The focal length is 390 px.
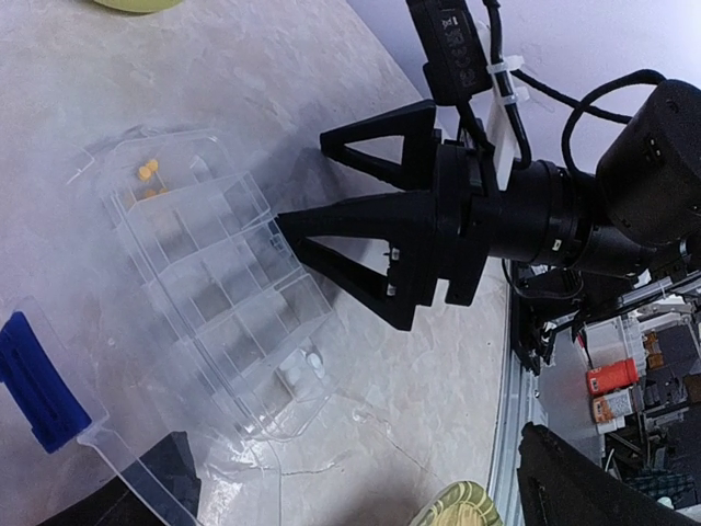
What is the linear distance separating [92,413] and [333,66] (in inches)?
12.95

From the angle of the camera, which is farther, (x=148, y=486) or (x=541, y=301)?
(x=541, y=301)

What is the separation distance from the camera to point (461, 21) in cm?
13.0

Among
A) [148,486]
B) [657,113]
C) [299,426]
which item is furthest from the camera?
[299,426]

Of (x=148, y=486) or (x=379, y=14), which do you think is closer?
(x=148, y=486)

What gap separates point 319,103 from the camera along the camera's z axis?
27.9cm

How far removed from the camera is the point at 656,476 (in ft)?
5.82

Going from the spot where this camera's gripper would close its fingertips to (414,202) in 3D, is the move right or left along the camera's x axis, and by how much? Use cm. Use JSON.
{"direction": "right", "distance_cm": 2.3}

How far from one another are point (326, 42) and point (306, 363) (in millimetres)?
308

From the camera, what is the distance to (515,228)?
17.6cm

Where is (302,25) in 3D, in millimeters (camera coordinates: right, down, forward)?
(-45, -221, 312)

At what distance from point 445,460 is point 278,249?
6.90 inches

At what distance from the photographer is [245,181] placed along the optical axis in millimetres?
193

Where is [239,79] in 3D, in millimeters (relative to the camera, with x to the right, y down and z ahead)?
(-70, -115, 217)

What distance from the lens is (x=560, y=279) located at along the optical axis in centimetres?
41.7

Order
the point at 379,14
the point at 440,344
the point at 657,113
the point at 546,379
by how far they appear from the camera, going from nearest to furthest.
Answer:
the point at 657,113 < the point at 440,344 < the point at 546,379 < the point at 379,14

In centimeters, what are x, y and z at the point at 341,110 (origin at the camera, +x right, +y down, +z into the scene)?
(-0.8, -12.6, 30.0)

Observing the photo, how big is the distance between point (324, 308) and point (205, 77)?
149 mm

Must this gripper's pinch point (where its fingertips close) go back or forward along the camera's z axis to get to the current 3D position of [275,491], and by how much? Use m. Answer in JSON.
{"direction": "forward", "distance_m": 0.044}

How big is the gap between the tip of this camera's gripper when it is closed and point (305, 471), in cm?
7.5

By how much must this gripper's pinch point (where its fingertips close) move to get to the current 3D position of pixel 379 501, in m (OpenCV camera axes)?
(0.013, 0.074, 0.082)

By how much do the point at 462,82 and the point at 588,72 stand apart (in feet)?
1.58

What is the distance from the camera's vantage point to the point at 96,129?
0.14m

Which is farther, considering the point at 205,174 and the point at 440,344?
the point at 440,344

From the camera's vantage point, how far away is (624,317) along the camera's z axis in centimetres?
73.5

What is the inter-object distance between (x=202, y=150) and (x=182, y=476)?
5.82 inches

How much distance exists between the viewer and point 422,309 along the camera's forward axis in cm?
27.6
